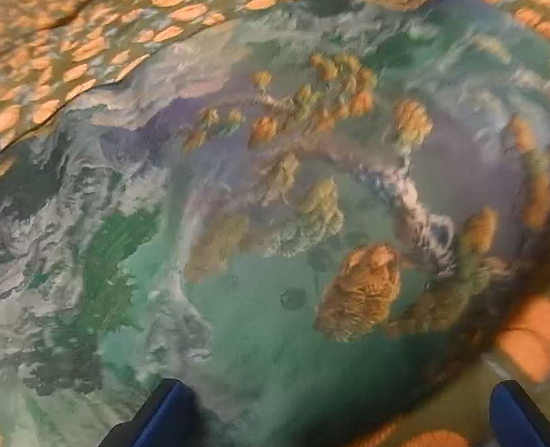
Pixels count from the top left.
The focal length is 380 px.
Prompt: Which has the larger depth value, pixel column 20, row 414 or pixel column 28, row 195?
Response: pixel column 28, row 195

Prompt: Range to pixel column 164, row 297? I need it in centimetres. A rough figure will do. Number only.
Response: 13

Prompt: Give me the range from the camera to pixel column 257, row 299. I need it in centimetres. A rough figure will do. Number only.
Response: 12

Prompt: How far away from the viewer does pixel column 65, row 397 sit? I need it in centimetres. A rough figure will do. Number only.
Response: 12

